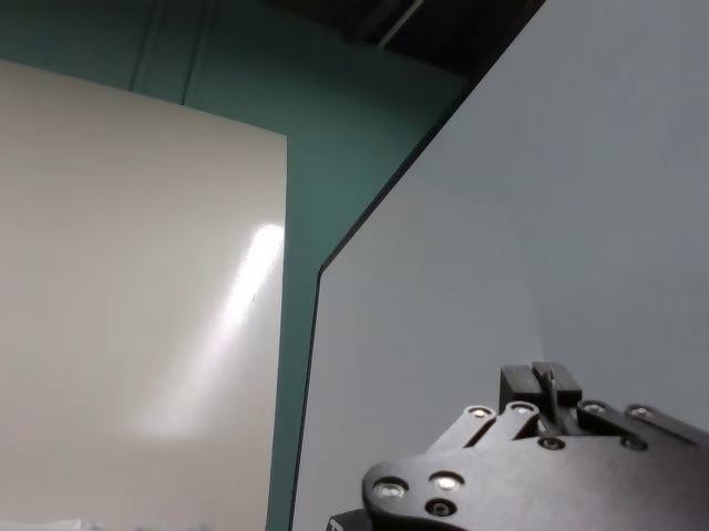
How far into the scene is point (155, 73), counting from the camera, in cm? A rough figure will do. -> 196 centimeters.
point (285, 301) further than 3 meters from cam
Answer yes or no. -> No.
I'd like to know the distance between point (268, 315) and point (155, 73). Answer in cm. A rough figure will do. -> 91 centimeters.
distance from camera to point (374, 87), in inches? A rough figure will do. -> 89 inches.
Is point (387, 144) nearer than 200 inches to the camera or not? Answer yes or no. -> Yes.
